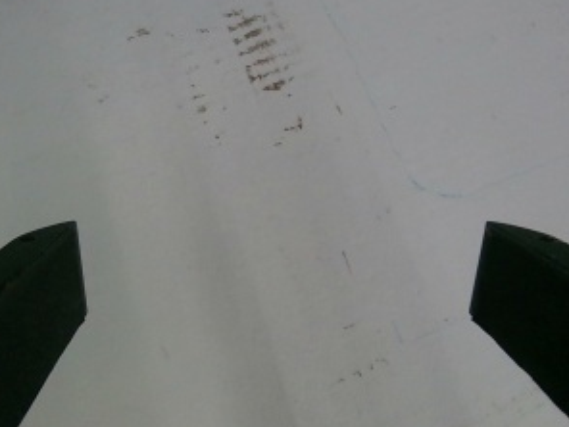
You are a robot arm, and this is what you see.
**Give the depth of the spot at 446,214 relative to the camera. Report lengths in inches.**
I'd say 11.6 in.

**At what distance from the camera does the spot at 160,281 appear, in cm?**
Roughly 25.1 cm from the viewpoint.

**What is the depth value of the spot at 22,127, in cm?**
Maybe 26.0 cm.

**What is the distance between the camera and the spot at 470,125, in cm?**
31.3 cm.

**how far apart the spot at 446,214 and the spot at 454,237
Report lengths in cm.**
They're about 1.6 cm apart.

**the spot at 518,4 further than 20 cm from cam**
yes

